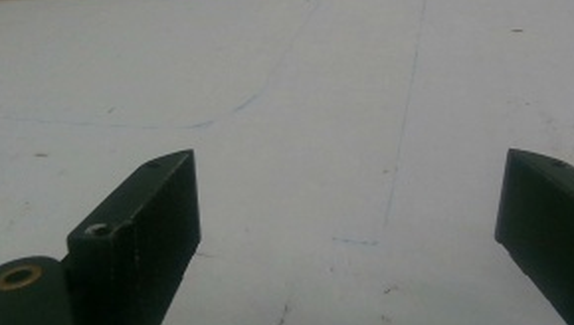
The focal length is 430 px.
From the lens, pixel x=240, y=30 is about 280 mm away.
The range from the camera to pixel x=202, y=155 is 180 mm.
The camera is separated from pixel x=224, y=70 by 237 mm.
From the camera, pixel x=521, y=141 is more distant than pixel x=218, y=310 by 30 mm.
Between pixel x=349, y=125 and pixel x=392, y=304, the one that lies farther from the camera is pixel x=349, y=125.
The Euclidean distance from pixel x=224, y=70 to pixel x=202, y=155 measures 74 mm.
The direct distance between pixel x=218, y=310 and pixel x=349, y=125 works out to 91 mm.
